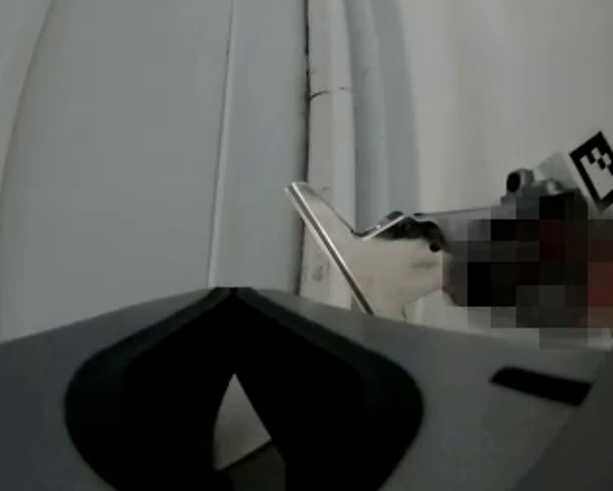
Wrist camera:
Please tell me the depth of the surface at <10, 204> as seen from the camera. Close to 7.4 in.
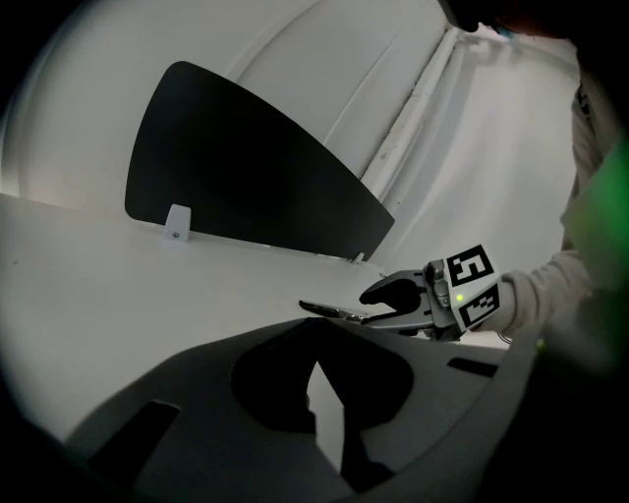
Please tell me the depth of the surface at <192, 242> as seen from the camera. Close to 8.8 in.
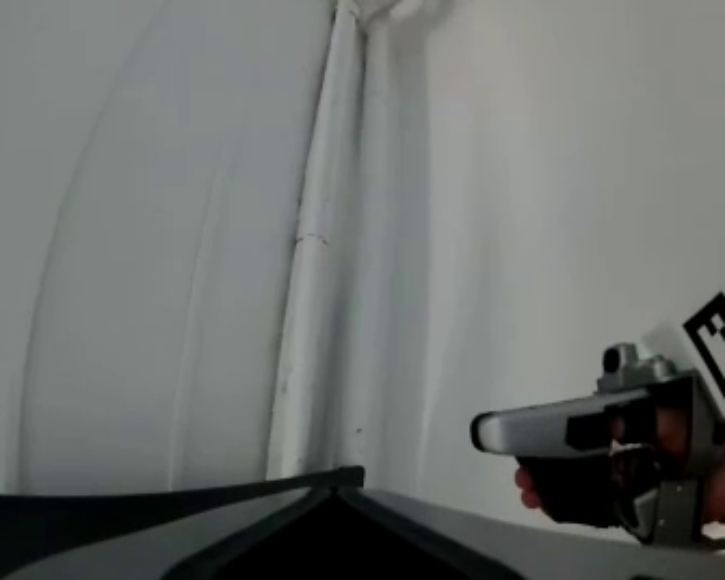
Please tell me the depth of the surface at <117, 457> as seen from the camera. Close to 17.5 in.
